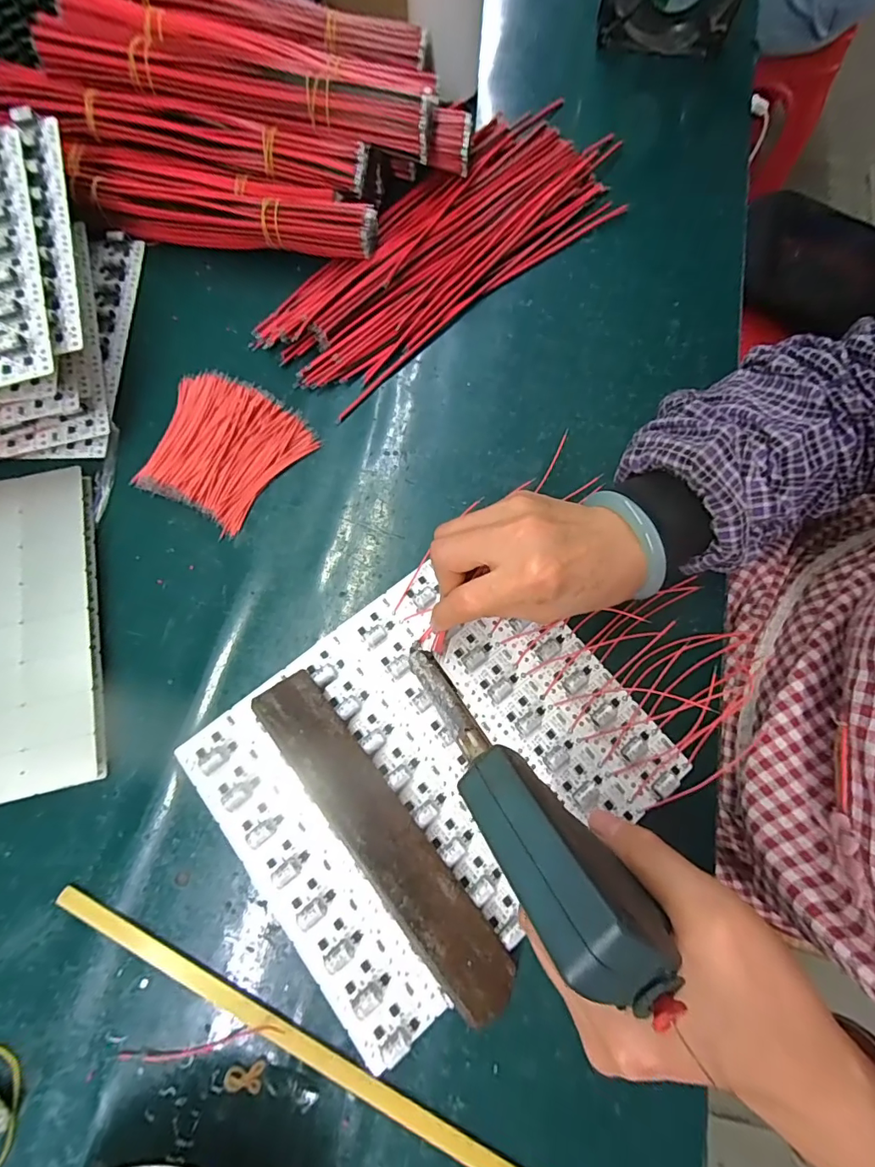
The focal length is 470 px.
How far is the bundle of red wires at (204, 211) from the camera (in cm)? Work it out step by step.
Edges: (78, 203), (376, 226)
Physical size ≈ 23.7 cm
Size in pixels = √((376 − 78)² + (226 − 203)²) = 299 px
Depth = focal length × physical size ÷ size in pixels = 470 × 23.7 ÷ 299 = 37.3 cm
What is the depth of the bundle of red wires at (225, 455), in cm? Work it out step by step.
Edges: (182, 379), (311, 453)
Physical size ≈ 10.7 cm
Size in pixels = √((311 − 182)² + (453 − 379)²) = 149 px
Depth = focal length × physical size ÷ size in pixels = 470 × 10.7 ÷ 149 = 33.8 cm
